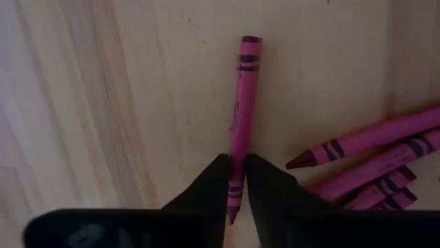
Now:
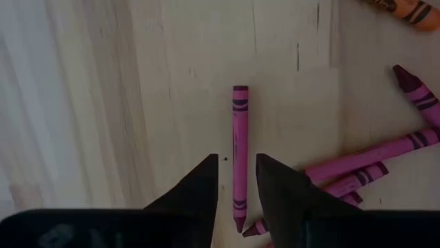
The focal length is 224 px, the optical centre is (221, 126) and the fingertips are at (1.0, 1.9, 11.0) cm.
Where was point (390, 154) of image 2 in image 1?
out of view
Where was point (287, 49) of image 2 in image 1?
out of view
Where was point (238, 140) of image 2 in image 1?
[240, 109]
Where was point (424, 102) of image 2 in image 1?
out of view
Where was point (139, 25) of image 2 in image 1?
out of view
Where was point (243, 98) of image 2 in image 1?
[253, 54]
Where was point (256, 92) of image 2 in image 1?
[271, 42]
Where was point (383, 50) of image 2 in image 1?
out of view
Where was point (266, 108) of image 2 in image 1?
[284, 62]
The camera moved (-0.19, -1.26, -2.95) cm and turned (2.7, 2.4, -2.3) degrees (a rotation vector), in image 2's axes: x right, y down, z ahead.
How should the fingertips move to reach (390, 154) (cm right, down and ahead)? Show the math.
Match in image 1: out of view, so can't triangulate
Depth ≈ 11.8 cm
Right of the camera ≈ 9.1 cm
Down from the camera ≈ 1.5 cm
Offset = (right, down, depth) - fingertips = (9.1, 1.5, 11.8) - (1.0, 1.9, 11.0) = (8.1, -0.4, 0.8) cm
Is that point where the fingertips would close? no
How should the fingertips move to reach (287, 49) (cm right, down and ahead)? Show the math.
Match in image 1: out of view, so can't triangulate
Depth ≈ 11.9 cm
Right of the camera = (x - centre x) · depth / focal length = (287 - 221) · 11.9 / 224 = 3.5 cm
Down from the camera = (y - centre y) · depth / focal length = (49 - 126) · 11.9 / 224 = -4.1 cm
Offset = (right, down, depth) - fingertips = (3.5, -4.1, 11.9) - (1.0, 1.9, 11.0) = (2.5, -6.0, 0.9) cm
Is that point where the fingertips would close? no
